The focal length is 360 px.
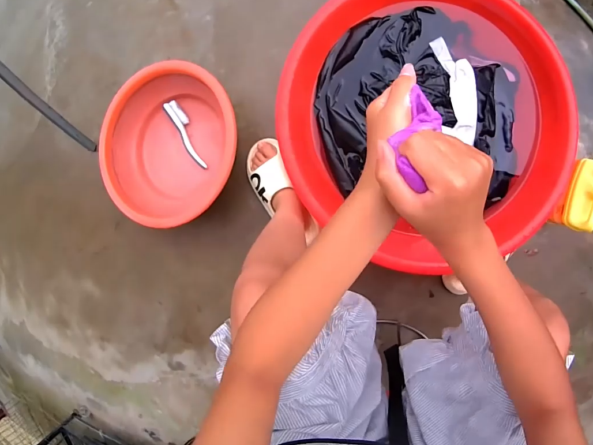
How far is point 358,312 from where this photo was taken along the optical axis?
512 millimetres

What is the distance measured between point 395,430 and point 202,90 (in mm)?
824

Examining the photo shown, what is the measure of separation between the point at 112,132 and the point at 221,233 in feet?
1.25

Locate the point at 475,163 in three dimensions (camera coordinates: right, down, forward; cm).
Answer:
(12.4, -4.0, 22.2)

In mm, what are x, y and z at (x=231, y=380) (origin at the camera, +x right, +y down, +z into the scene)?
(-62, 144, 298)

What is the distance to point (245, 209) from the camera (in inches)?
33.59

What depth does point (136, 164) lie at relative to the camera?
823mm

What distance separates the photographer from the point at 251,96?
84.1cm

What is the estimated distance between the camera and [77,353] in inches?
44.13

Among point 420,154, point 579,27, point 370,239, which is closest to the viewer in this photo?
point 420,154

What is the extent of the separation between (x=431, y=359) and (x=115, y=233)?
0.93 metres

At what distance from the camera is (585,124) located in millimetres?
648

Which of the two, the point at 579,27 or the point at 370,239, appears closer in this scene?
the point at 370,239

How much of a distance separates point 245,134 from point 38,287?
1053 millimetres

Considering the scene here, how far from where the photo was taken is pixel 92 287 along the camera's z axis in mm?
1034

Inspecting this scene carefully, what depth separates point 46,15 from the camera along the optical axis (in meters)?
0.96

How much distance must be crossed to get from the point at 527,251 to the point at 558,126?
1.075 ft

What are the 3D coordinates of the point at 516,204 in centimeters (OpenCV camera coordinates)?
(42.9, -2.8, 60.0)

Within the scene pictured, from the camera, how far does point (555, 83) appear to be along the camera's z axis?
1.709 feet

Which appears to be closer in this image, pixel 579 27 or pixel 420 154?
pixel 420 154

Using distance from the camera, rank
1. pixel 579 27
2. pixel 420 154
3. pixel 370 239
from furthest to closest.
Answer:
1. pixel 579 27
2. pixel 370 239
3. pixel 420 154

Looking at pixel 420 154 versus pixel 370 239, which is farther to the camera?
pixel 370 239

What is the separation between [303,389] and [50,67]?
1.32 meters
